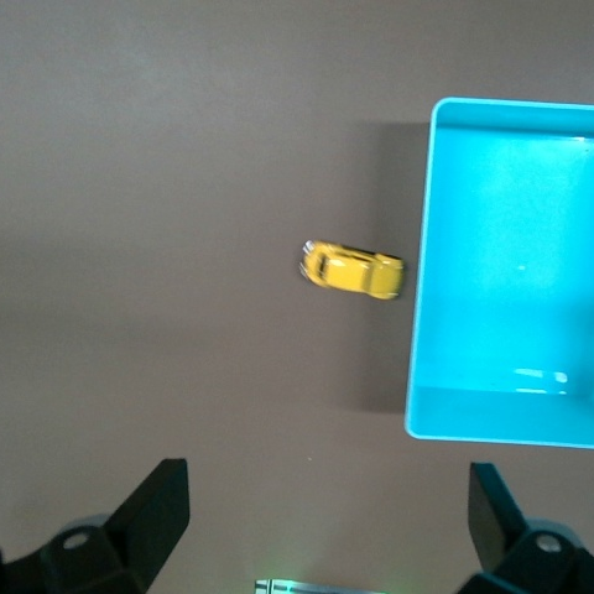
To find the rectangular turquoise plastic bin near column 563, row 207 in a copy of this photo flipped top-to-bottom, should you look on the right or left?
right
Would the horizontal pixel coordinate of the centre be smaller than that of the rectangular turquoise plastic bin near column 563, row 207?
yes
